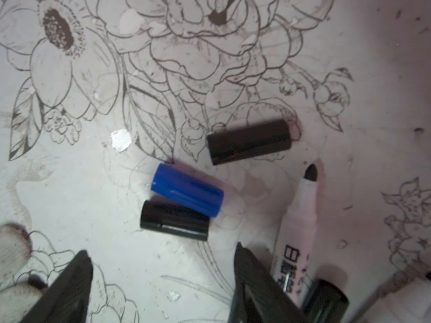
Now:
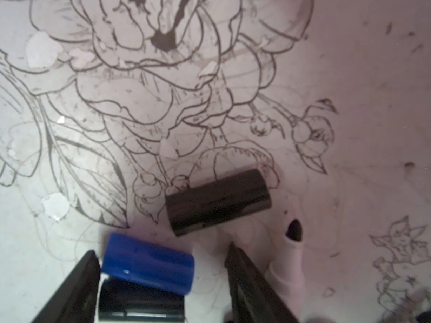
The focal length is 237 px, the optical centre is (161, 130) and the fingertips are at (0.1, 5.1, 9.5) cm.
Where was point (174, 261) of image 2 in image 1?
[207, 190]
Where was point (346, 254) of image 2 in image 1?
[359, 208]
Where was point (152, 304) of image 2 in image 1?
[183, 220]
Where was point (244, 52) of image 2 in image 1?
[278, 28]
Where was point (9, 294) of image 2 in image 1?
[74, 211]
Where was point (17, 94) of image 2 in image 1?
[107, 52]
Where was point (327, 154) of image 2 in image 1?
[343, 114]
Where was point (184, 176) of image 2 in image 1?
[222, 124]
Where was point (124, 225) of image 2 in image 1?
[170, 160]
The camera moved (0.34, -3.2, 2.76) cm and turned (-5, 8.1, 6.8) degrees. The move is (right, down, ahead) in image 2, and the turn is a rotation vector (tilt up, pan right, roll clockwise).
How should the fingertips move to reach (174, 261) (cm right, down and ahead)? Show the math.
Match in image 1: (207, 190)
Lens distortion: small
With the camera's turn undone = (207, 190) rotated by (5, -8.1, -6.8) degrees = (178, 164)
Disparity in y = 164 - 261 = -97 px
Pixels from centre = 164 - 130 = 34 px
Depth = (focal length * move down - pixels from centre * move ahead) / disparity = (237 * (-3.2) - 34 * 2.76) / (-97) = (-758.4 - 93.84) / (-97) = -852.24 / (-97) = 8.8 cm
Right of the camera ~ 0.5 cm
Down from the camera ~ 4.5 cm
Offset = (right, down, depth) - fingertips = (0.5, 4.5, 8.8) - (0.1, 5.1, 9.5) = (0.4, -0.6, -0.7) cm
Would the fingertips close on that exact spot? yes
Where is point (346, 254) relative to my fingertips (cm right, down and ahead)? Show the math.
Match in image 1: (359, 208)
Lens distortion: small
With the camera's turn undone = (359, 208) rotated by (5, -8.1, -6.8) degrees = (310, 160)
Disparity in y = 160 - 254 = -94 px
Pixels from centre = 160 - 130 = 30 px
Depth = (focal length * move down - pixels from centre * move ahead) / disparity = (237 * (-3.2) - 30 * 2.76) / (-94) = (-758.4 - 82.8) / (-94) = -841.2 / (-94) = 8.9 cm
Right of the camera ~ 7.0 cm
Down from the camera ~ 4.4 cm
Offset = (right, down, depth) - fingertips = (7.0, 4.4, 8.9) - (0.1, 5.1, 9.5) = (6.9, -0.7, -0.6) cm
Would the fingertips close on that exact spot? no
